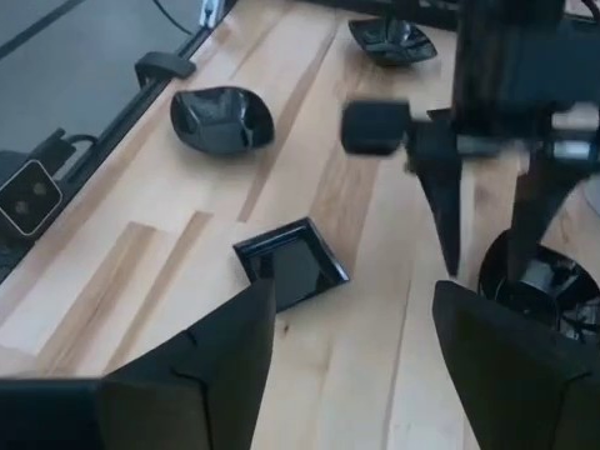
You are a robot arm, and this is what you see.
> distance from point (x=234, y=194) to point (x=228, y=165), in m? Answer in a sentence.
Taking depth into account, point (x=234, y=194) and point (x=228, y=165) are 0.035 metres apart.
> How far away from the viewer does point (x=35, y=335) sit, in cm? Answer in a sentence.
From the lens, point (x=35, y=335) is about 26.6 centimetres away.
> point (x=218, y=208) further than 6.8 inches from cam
Yes
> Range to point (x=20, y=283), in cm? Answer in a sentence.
Point (x=20, y=283) is at a depth of 28.8 centimetres.
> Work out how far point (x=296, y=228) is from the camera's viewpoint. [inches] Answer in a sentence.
Point (x=296, y=228) has a depth from the camera of 12.1 inches.
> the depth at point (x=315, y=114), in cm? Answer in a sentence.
Point (x=315, y=114) lies at roughly 41.1 centimetres from the camera.
